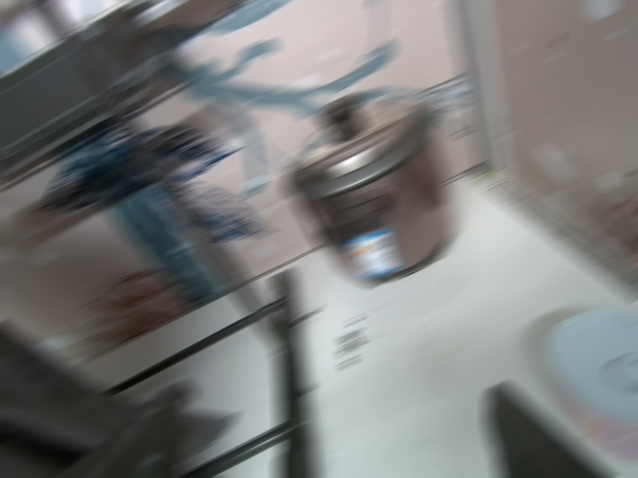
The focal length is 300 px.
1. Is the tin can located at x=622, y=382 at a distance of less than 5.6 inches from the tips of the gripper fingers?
No.
